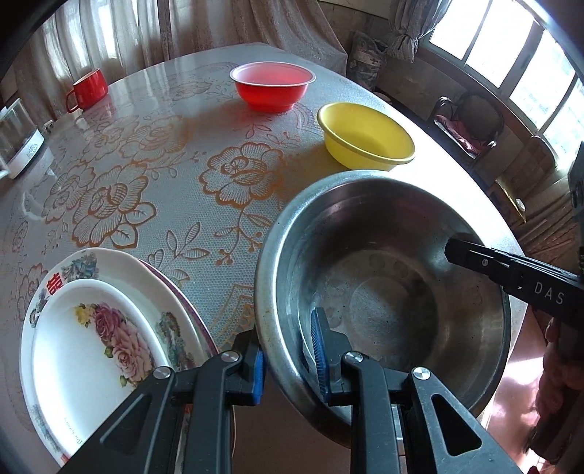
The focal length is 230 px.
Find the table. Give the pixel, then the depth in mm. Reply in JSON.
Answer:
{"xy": [164, 164], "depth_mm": 206}

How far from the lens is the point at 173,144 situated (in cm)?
22.1

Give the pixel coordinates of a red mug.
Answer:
[89, 89]

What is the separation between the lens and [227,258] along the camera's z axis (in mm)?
169

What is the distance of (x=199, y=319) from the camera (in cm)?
11.9

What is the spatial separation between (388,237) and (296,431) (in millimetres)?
160

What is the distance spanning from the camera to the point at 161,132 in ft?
0.755

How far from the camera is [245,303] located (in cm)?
15.6

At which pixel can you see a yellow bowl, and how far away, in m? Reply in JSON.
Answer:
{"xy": [365, 136], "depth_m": 0.249}

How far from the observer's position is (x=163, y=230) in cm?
17.3

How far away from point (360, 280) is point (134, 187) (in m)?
0.237

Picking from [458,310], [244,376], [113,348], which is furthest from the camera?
[458,310]

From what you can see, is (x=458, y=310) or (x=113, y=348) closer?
(x=113, y=348)

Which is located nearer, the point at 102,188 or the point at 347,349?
the point at 347,349

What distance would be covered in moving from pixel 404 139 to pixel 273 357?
264 mm

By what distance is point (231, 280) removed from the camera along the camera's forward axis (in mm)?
162

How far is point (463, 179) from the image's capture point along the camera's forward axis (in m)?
0.265

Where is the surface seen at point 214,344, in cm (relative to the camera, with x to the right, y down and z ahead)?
(-4.3, 5.1, 11.6)

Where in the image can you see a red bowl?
(272, 85)

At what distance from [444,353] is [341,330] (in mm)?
85

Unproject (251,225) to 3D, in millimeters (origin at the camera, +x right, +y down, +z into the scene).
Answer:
(-32, -25, 184)
